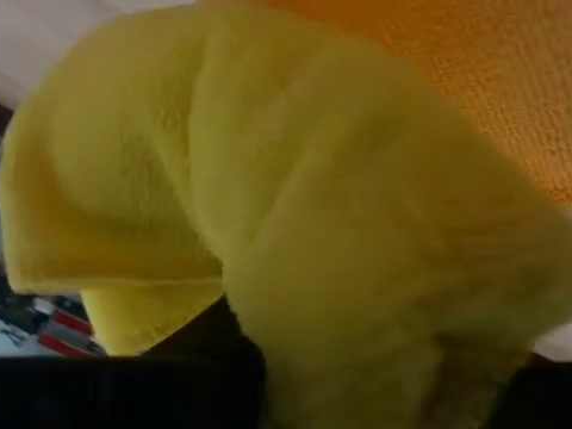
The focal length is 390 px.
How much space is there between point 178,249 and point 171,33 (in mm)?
52

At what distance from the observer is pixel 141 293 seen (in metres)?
0.110

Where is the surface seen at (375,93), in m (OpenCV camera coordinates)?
(0.016, -0.022, 0.070)

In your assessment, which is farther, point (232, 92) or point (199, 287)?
point (199, 287)

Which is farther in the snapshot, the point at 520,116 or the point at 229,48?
the point at 520,116

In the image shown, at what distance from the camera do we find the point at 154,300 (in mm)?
110

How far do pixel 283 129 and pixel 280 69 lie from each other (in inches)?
0.53

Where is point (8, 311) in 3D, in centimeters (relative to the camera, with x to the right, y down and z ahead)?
(-350.0, 122.7, 484.4)

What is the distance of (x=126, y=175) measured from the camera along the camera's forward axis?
0.311 feet

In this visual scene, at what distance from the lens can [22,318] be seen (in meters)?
4.924

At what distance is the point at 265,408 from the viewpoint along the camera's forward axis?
0.065m

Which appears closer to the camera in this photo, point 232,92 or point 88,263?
point 232,92

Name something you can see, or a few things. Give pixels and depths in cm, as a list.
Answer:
- yellow towel [299, 215]: 6.7 cm

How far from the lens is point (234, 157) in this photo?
7.5 cm

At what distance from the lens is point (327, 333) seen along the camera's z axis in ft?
0.200

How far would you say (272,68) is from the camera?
0.250ft

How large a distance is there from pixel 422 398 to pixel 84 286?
89mm
